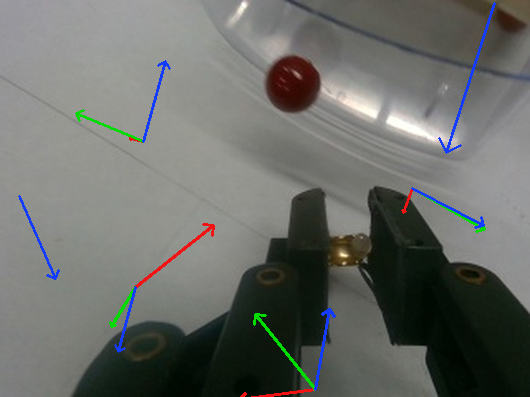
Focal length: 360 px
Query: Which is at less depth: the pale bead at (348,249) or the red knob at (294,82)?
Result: The pale bead
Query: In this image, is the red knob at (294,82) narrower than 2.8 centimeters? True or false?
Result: True
